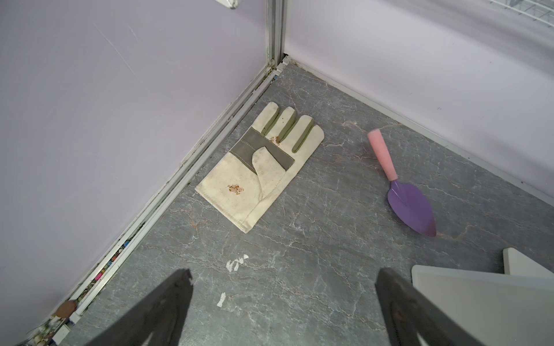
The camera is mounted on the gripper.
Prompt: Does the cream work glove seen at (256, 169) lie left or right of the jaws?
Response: left

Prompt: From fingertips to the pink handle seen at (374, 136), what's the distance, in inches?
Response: about 14.6 in

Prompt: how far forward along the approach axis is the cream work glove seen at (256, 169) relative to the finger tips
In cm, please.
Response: about 27.9 cm

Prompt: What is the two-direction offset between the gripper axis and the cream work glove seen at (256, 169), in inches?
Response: 1.7 in to the left and 3.3 in down

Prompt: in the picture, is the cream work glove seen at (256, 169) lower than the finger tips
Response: no

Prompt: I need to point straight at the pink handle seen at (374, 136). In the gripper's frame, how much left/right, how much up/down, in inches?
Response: 7.5 in to the right and 1.2 in down

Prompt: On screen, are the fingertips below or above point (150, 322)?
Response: above

